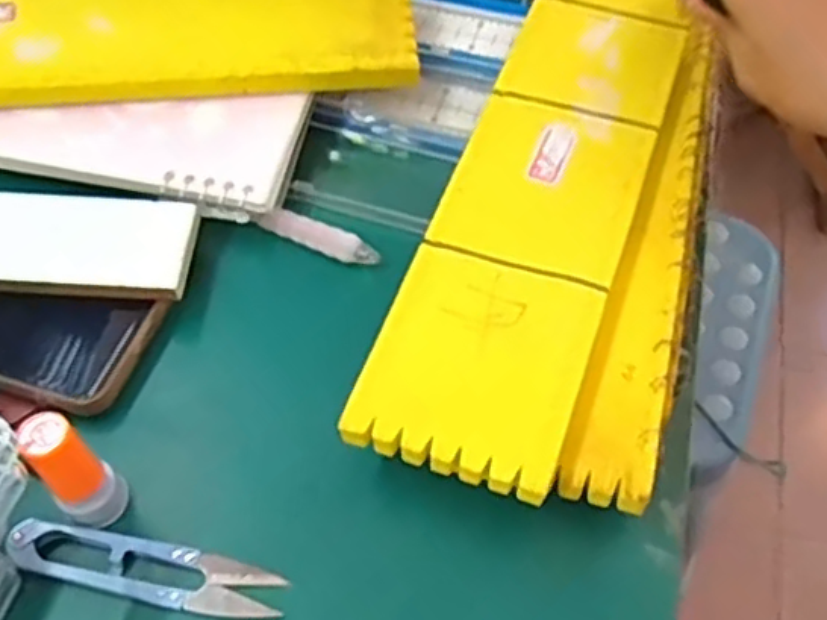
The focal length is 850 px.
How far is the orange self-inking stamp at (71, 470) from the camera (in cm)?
30.6
